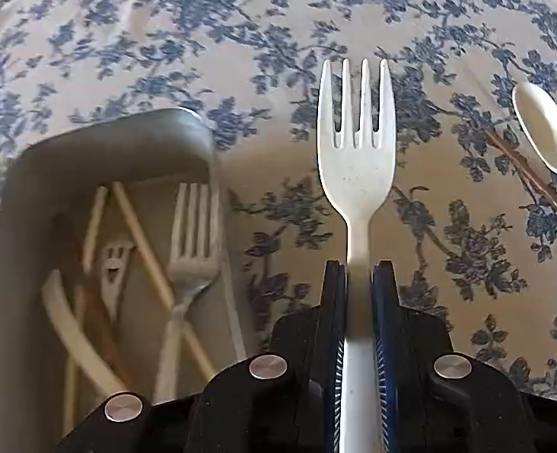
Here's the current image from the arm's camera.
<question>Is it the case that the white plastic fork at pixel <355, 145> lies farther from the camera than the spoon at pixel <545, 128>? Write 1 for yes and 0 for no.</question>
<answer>0</answer>
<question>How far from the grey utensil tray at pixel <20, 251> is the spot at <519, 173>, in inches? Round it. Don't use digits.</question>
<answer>eleven inches</answer>
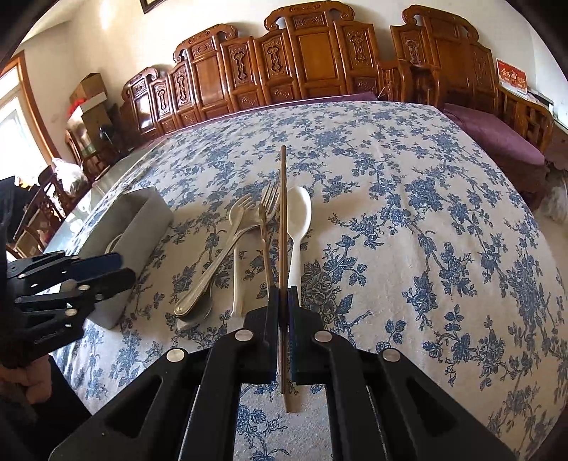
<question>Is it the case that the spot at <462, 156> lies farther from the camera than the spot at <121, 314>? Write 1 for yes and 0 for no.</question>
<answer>1</answer>
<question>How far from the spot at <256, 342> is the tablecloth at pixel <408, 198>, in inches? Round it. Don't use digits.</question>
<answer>nine inches</answer>
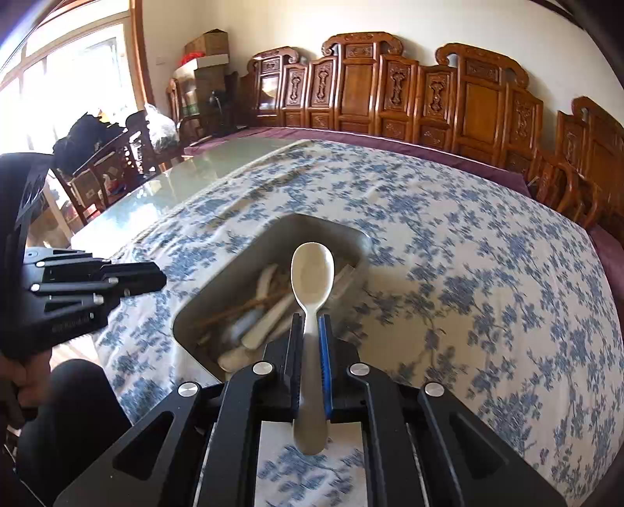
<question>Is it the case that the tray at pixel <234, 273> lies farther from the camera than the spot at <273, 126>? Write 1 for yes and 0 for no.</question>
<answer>0</answer>
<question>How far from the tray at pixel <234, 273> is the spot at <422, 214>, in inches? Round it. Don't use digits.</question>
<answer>thirteen inches</answer>
